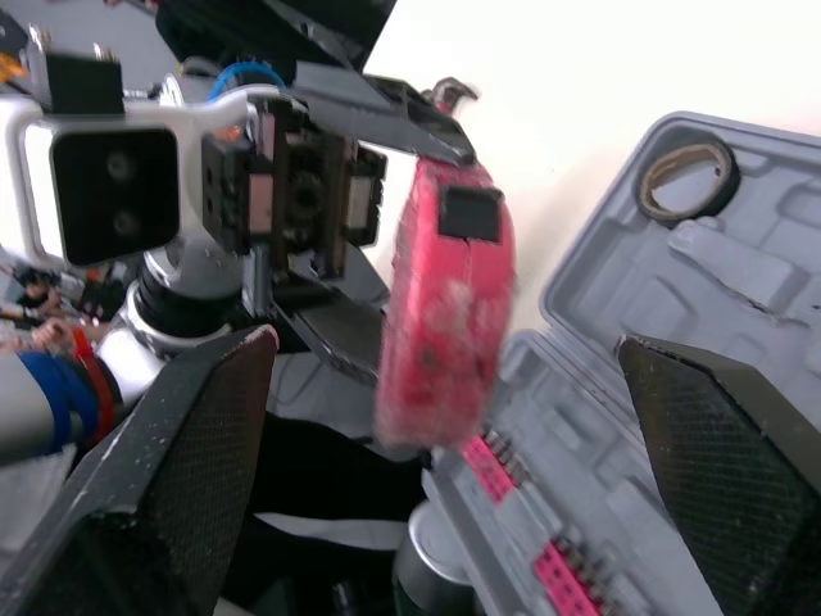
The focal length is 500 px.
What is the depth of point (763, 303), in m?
0.187
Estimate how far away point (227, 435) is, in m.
0.074
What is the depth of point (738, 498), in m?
0.066
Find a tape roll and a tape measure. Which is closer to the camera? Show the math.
Tape roll: pixel (688, 179), depth ≈ 23.2 cm
Tape measure: pixel (441, 308), depth ≈ 9.1 cm
Compare the depths: 9.1 < 23.2
Closer to the camera: tape measure
